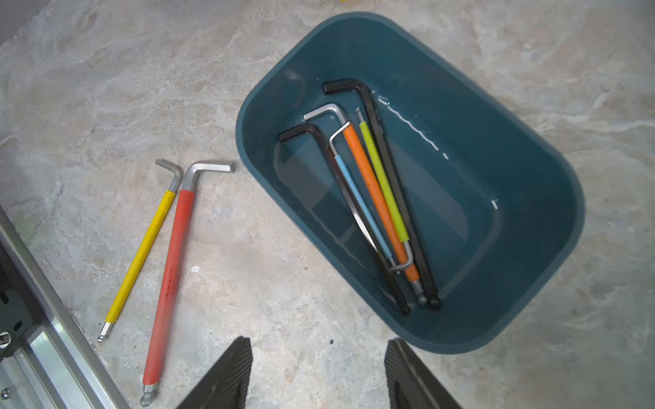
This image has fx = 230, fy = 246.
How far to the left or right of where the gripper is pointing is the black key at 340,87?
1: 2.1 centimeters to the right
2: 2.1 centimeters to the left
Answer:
1
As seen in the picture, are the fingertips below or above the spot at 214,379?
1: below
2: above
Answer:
2
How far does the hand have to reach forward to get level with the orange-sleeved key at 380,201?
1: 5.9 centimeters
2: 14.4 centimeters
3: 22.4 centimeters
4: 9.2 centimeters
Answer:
2
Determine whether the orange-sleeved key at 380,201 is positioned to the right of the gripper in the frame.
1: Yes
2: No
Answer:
1
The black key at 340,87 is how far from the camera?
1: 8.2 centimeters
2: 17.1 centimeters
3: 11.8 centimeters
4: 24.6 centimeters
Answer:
4
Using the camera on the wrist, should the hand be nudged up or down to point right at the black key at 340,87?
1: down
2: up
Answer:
2
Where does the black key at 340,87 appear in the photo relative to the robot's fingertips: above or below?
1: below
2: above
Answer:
2
